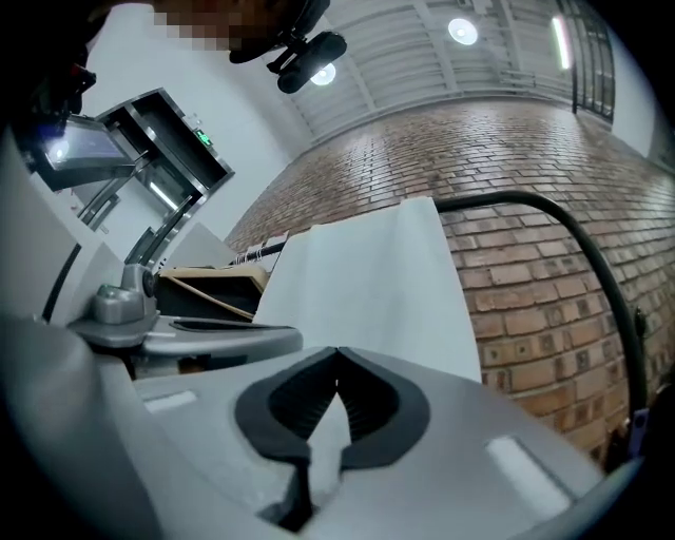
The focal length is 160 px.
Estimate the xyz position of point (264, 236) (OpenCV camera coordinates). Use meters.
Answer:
(-0.555, -0.230, 1.109)

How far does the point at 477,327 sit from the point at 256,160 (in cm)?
333.2

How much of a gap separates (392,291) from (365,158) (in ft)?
4.430

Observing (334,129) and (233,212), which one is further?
(334,129)

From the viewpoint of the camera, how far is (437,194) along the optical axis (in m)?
0.563

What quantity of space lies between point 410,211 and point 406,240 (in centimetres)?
6.0

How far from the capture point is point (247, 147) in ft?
6.983

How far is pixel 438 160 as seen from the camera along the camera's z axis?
706 mm

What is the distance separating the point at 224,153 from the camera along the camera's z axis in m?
1.800

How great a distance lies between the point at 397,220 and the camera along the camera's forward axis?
23.8cm

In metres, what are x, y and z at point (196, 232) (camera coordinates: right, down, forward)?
(-0.963, -0.238, 0.855)

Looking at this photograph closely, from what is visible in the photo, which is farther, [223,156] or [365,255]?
[223,156]

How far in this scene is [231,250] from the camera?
42.48 inches

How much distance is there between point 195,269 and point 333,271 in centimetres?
34.6

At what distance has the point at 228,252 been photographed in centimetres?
105.4

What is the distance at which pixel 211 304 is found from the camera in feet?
1.105

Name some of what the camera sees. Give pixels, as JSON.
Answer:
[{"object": "rail", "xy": [570, 228]}]

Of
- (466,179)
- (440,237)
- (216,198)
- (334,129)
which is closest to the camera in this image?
(440,237)
